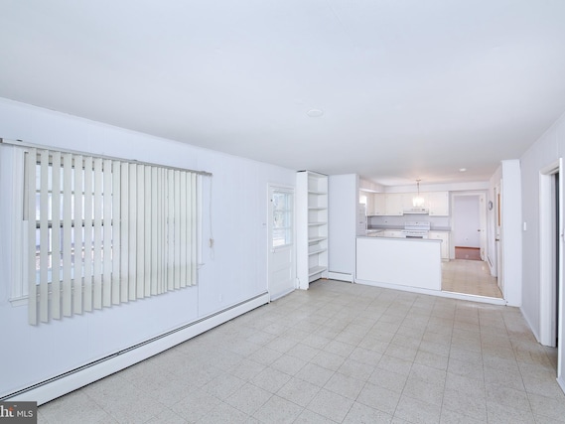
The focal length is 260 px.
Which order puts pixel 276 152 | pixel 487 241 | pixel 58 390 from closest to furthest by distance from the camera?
pixel 58 390 < pixel 276 152 < pixel 487 241

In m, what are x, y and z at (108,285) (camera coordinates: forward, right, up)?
(2.58, -1.68, -0.71)

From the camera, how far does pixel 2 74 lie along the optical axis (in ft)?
5.59

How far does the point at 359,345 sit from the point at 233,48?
3196 mm

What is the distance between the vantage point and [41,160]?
2190 mm

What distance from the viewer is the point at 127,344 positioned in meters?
2.74

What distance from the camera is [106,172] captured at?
257cm

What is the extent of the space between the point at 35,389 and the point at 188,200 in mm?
2127

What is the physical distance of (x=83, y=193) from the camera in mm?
2438

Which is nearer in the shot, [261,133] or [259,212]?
[261,133]

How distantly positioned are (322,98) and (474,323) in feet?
12.4

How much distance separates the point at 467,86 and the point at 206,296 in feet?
11.6

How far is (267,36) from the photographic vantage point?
1.32 meters

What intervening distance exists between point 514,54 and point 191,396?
331 cm

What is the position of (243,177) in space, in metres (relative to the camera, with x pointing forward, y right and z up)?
(4.22, -0.62, 0.55)

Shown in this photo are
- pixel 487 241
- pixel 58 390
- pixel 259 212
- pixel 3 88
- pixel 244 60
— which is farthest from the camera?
pixel 487 241

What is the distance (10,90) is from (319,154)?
324 cm

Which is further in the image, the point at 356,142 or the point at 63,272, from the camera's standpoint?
the point at 356,142

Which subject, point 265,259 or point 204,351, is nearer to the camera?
point 204,351

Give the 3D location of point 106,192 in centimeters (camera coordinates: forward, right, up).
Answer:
(256, -169, 19)

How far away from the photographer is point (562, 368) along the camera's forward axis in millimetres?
2267

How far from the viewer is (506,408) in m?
2.05

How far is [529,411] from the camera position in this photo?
201 cm
